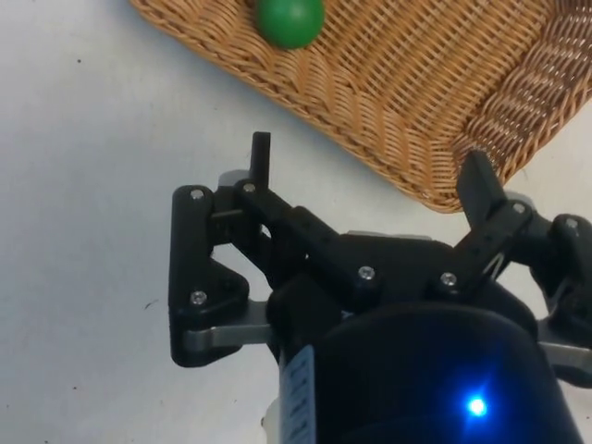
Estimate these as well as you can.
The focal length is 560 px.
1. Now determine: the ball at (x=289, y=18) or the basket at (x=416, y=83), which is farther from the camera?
the basket
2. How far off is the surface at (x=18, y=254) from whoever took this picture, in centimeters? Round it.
47 centimeters
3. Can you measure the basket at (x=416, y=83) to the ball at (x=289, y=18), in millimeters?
115 millimeters
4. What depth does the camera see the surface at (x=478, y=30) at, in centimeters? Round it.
40 centimeters
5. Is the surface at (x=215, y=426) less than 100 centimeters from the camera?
yes
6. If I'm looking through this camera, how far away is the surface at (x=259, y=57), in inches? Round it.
14 inches
